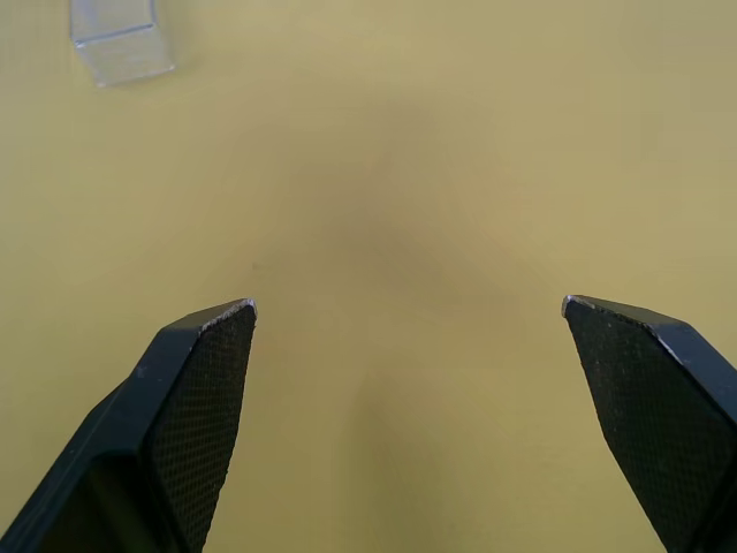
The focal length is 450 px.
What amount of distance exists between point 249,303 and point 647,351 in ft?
0.257

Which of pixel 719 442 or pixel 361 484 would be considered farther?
pixel 361 484

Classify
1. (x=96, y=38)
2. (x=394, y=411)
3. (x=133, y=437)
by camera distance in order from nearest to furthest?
(x=133, y=437) < (x=394, y=411) < (x=96, y=38)

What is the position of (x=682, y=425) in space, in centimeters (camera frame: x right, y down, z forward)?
(4.7, 2.2, 6.5)

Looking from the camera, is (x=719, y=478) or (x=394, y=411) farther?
(x=394, y=411)

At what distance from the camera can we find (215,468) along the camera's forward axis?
78mm

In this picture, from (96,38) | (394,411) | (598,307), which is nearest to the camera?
(598,307)

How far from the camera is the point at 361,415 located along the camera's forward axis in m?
0.122

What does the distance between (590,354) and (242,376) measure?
0.236 ft

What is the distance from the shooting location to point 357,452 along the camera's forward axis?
0.116 meters

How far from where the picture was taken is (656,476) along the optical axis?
0.229 feet

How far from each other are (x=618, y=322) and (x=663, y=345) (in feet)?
0.035

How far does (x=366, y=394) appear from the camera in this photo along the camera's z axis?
0.125 meters

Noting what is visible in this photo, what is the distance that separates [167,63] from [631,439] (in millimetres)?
213

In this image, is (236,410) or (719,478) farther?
(236,410)

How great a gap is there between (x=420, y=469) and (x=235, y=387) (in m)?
0.053

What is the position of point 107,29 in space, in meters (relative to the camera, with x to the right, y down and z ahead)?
(-0.104, -0.100, 0.179)

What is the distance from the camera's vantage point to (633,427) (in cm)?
7.6

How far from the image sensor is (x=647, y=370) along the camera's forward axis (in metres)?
0.072

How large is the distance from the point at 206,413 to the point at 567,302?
3.06 inches

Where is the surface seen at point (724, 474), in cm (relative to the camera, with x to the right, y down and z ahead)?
(4.8, 2.6, 5.8)

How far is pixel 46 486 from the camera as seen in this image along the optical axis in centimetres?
5.5

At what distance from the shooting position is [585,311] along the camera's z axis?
3.58 inches
